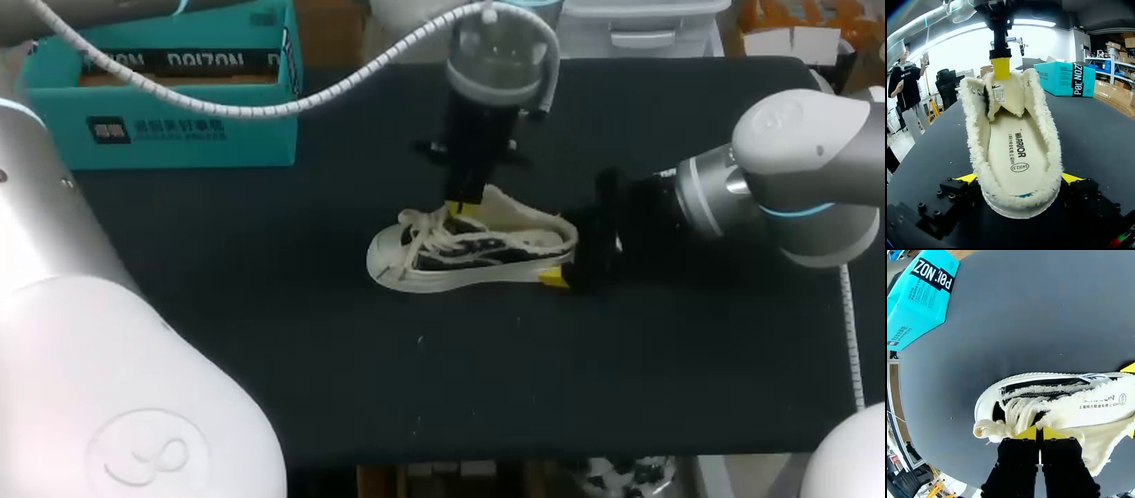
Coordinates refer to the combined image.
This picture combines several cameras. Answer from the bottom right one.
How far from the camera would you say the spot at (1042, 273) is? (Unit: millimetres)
approx. 190 mm

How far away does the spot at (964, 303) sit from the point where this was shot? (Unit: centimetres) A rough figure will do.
approx. 26 cm

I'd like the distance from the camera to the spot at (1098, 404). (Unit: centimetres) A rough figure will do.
approx. 12 cm

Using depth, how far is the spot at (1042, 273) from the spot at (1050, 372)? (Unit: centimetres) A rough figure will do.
approx. 19 cm

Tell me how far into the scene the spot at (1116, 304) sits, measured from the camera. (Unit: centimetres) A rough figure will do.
approx. 14 cm

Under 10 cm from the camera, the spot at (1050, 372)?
nope

